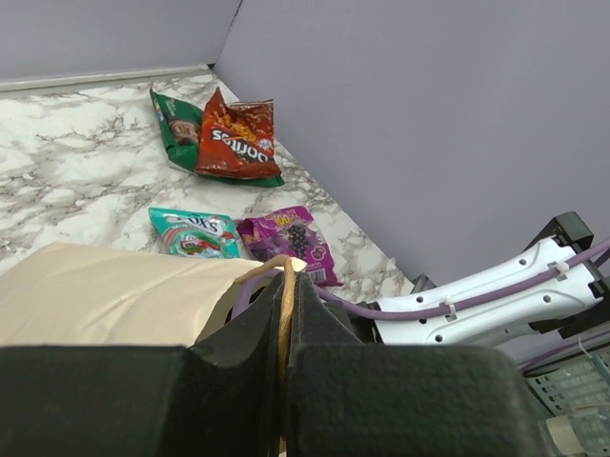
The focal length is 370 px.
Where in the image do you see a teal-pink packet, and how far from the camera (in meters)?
[195, 233], 0.554 meters

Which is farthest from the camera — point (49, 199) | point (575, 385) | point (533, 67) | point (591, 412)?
point (575, 385)

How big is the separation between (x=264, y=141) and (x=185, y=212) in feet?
0.84

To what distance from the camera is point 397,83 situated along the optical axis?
74.4cm

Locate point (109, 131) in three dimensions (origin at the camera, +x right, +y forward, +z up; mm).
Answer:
(-342, 635, 175)

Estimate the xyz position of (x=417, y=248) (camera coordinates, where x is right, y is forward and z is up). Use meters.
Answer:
(0.254, 0.869, -0.036)

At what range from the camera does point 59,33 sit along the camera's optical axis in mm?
593

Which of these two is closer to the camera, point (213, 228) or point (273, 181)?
point (213, 228)

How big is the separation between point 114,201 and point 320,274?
1.136 feet

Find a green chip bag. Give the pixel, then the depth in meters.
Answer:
(174, 122), 0.670 meters

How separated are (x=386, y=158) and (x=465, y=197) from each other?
0.607 feet

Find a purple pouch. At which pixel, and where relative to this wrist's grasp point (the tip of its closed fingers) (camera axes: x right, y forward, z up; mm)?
(286,238), offset (-31, 491, 10)

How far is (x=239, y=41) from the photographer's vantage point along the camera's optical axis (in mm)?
894

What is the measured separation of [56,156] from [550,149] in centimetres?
81.3

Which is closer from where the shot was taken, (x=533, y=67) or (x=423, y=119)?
(x=533, y=67)

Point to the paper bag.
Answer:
(105,295)

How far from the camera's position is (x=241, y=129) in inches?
30.22

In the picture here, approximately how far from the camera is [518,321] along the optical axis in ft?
1.00

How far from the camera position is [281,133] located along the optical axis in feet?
3.07

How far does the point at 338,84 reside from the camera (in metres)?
0.81

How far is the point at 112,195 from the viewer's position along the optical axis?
0.57 m
